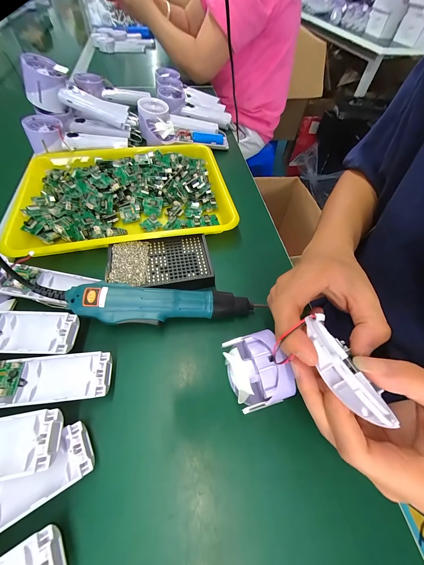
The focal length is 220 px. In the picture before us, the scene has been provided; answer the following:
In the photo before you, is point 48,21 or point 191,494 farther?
point 48,21

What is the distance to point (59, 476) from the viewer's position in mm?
186

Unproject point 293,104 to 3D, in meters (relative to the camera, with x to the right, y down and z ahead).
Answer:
(0.467, -1.018, 1.275)

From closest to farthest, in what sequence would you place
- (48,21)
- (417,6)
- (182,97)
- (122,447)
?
(122,447) < (182,97) < (417,6) < (48,21)

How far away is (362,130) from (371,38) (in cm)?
38.5

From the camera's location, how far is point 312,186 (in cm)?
137.6

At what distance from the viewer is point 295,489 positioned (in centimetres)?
19.3

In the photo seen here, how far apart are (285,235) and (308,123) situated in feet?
2.941

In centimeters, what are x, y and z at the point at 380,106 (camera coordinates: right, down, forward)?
(85.0, -88.9, 112.4)

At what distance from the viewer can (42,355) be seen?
0.725ft

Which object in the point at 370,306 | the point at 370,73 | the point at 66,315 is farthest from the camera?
the point at 370,73

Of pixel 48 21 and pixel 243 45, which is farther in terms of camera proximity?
pixel 48 21

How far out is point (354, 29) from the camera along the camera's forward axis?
112.3cm

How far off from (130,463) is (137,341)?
11.4 cm

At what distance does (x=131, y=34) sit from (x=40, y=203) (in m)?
0.899

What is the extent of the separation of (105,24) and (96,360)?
113.6 centimetres

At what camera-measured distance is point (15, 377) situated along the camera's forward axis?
0.693 ft

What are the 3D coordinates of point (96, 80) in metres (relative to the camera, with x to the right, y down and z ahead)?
(-0.267, -0.466, 0.515)

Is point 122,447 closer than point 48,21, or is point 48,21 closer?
point 122,447

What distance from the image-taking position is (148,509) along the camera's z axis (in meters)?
0.188

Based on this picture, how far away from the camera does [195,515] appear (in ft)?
0.612

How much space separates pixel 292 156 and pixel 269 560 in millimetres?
1827

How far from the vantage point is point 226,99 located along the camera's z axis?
78.6cm
